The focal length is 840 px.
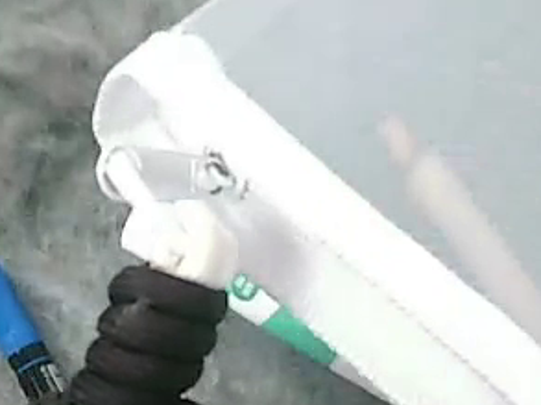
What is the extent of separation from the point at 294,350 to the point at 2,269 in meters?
0.079

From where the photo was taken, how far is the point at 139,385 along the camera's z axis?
118 millimetres

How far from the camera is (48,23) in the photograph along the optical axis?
235 mm

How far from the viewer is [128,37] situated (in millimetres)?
234

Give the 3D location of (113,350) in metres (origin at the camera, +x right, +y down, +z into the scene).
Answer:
(-0.023, 0.022, 0.120)

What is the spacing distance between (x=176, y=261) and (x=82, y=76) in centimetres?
12.0

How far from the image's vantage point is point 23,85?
0.750 ft

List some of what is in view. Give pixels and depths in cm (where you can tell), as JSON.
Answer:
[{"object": "black wrap", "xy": [128, 370], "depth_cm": 11.8}, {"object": "thin wooden stick", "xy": [466, 226]}]

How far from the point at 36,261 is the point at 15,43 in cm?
6.3

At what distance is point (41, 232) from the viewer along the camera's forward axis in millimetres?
217

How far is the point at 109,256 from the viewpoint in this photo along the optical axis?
8.47 inches

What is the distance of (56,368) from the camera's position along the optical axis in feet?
0.674

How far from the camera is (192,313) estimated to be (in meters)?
0.122

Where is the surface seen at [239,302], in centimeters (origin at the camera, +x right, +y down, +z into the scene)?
(-0.8, 2.5, 21.2)
